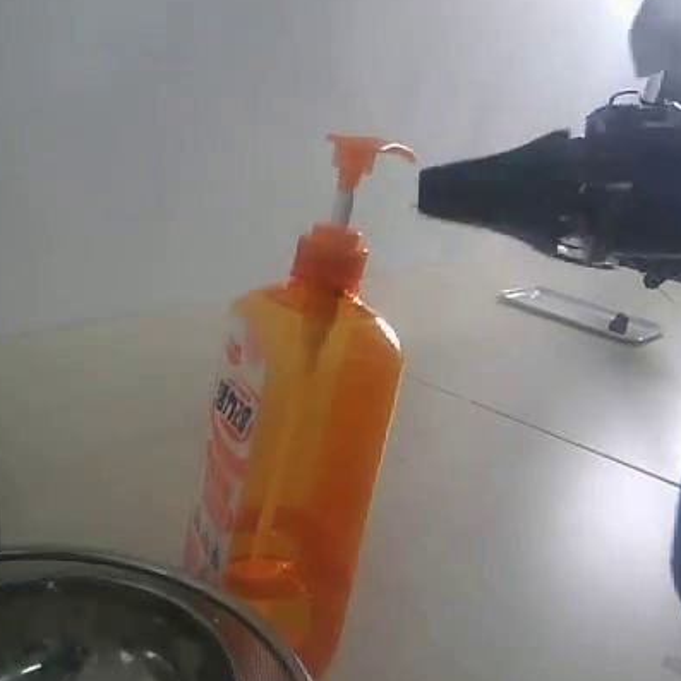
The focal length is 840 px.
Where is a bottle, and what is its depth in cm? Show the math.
Position in the image: (297, 431)
Edges: (218, 378), (391, 419)
Apparent span = sqrt((391 - 218)^2 + (419 - 378)^2) = 178 px
Physical span ≈ 8.1 cm
Distance = focal length * physical span / apparent span = 840 * 8.1 / 178 = 38.2 cm
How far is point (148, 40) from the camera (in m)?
0.836
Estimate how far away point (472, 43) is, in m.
1.357
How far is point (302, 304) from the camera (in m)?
0.352
